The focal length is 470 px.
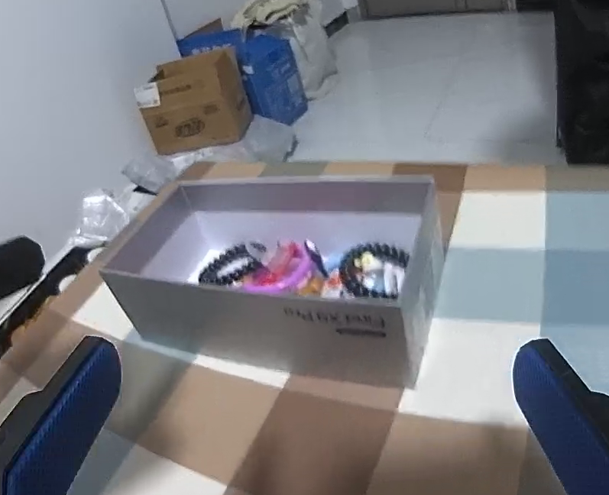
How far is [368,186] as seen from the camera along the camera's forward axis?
0.27 m

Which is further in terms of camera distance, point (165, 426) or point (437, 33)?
point (437, 33)

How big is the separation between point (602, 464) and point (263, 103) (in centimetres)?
139.8

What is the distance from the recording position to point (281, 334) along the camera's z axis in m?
0.23

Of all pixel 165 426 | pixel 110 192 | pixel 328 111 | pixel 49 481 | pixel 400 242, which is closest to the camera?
pixel 49 481

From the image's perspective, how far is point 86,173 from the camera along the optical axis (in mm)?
1139

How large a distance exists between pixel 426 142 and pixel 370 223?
102.8 centimetres

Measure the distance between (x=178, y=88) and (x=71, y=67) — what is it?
296 millimetres

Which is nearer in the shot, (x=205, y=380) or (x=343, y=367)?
(x=343, y=367)

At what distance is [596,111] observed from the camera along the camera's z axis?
41.8 cm

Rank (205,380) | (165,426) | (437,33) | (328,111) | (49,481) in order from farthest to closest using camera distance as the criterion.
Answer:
(437,33)
(328,111)
(205,380)
(165,426)
(49,481)

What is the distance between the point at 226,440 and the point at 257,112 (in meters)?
1.28

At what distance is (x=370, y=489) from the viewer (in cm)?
18.6

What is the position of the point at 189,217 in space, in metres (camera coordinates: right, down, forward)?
(-0.083, -0.021, 0.334)

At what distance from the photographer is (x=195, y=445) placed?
0.23m

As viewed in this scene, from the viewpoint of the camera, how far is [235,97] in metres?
1.20

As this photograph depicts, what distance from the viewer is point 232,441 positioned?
223mm

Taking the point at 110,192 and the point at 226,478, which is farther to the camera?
the point at 110,192

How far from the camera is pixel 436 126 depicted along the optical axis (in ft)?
4.25

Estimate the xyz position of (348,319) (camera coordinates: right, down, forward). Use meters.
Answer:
(0.019, 0.031, 0.201)

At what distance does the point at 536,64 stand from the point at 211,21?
46.92 inches

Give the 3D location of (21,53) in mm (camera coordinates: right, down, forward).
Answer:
(-683, -444, 905)

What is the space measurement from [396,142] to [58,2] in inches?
39.13
